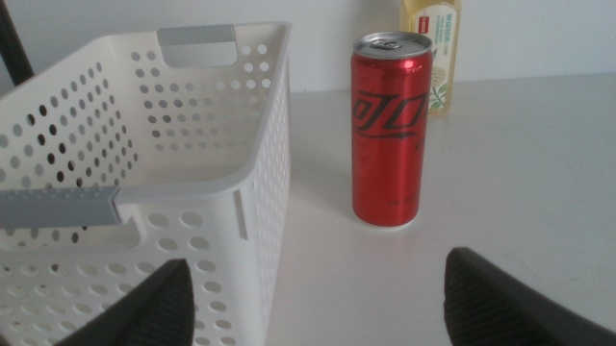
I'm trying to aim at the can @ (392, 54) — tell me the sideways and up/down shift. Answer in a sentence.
The in-plane displacement between the gripper axis and the can amounts to 5.1 centimetres right and 4.3 centimetres up.
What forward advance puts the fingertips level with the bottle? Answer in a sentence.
The remaining forward travel before the fingers are even with the bottle is 39.4 centimetres.
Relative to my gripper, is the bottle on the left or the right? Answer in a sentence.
The side of the gripper that the bottle is on is the right.
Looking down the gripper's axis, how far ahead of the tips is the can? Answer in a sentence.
Measured along the approach axis, the fingertips are short of the can by 19.2 centimetres.
